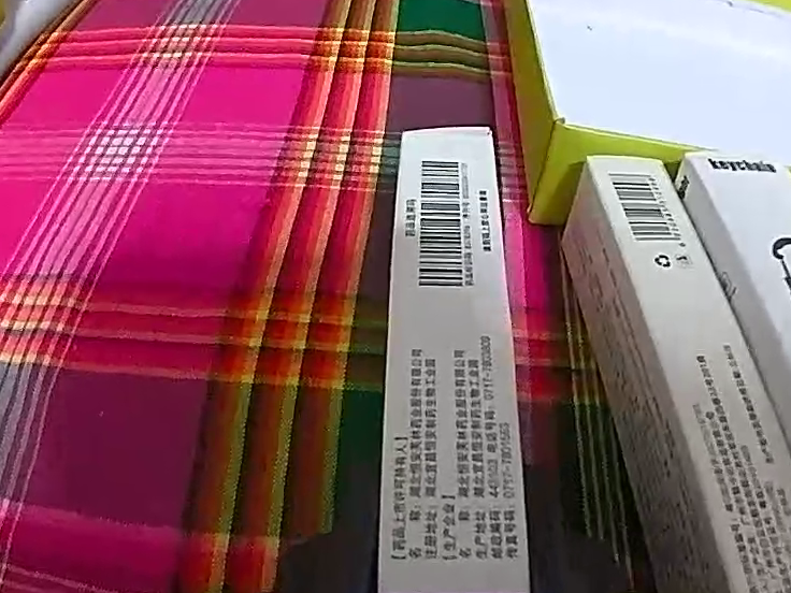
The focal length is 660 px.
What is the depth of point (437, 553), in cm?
8.9
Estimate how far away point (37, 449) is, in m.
0.125
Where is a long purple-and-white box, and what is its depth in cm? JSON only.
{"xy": [454, 376], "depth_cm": 11.1}
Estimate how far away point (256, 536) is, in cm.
12.2
